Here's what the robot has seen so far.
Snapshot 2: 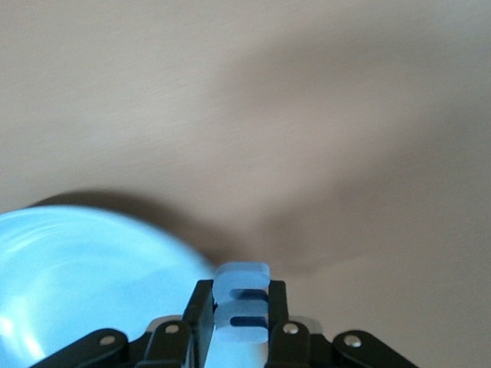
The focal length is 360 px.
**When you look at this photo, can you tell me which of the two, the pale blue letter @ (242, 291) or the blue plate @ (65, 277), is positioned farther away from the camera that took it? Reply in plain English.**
Between the pale blue letter @ (242, 291) and the blue plate @ (65, 277), the greater distance from the camera belongs to the blue plate.

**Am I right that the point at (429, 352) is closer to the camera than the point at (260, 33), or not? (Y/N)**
N

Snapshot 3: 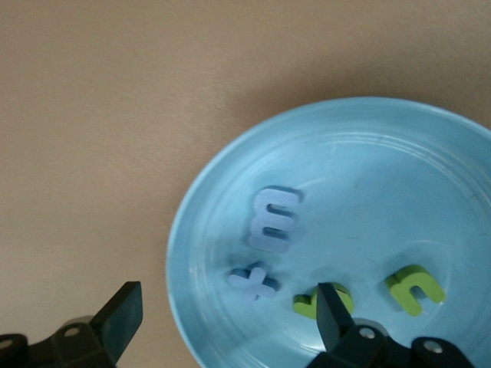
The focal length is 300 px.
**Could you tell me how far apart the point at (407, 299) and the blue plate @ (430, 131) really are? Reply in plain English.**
The segment joining the point at (407, 299) and the blue plate @ (430, 131) has a length of 3.6 inches.

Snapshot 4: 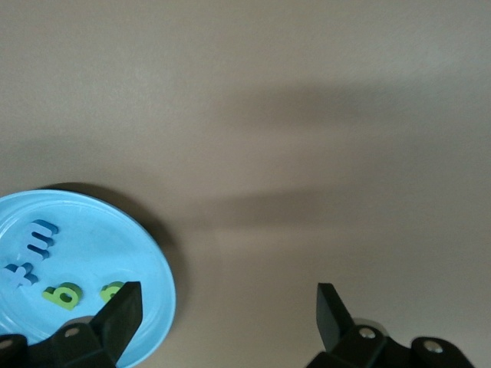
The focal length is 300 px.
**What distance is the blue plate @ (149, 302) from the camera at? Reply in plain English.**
As far as I can tell, the blue plate @ (149, 302) is 11.7 inches from the camera.

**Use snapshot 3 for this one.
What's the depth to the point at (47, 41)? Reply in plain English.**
The point at (47, 41) has a depth from the camera of 6.9 inches.

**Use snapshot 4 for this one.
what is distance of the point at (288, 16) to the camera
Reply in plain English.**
The estimated depth of the point at (288, 16) from the camera is 9.2 inches.

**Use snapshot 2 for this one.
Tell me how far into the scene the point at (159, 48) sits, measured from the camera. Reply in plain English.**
Along the camera's viewing axis, the point at (159, 48) is 7.1 inches out.

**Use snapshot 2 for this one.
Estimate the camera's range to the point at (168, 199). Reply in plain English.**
The point at (168, 199) lies at roughly 7.9 inches from the camera.

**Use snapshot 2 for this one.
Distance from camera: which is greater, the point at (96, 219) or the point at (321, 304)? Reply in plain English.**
Comparing the point at (96, 219) with the point at (321, 304), the object at greater depth is the point at (321, 304).

